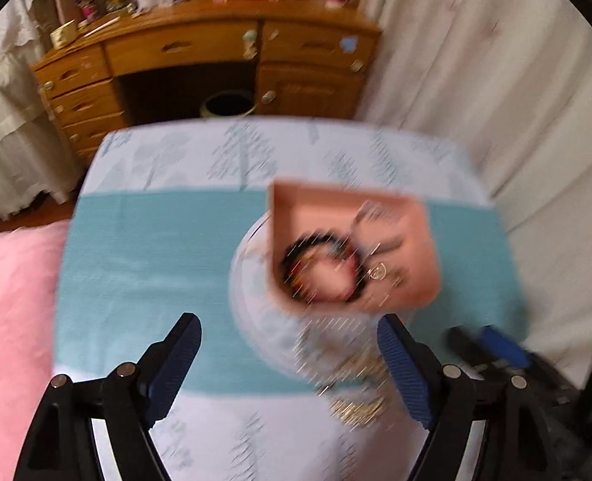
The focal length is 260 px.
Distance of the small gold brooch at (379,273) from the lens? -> About 11.0 inches.
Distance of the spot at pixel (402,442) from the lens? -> About 7.9 inches.
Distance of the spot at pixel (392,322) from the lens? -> About 4.0 inches.
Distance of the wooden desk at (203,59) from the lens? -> About 23.9 inches.
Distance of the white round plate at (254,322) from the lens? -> About 9.6 inches.
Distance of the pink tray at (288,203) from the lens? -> About 11.5 inches.
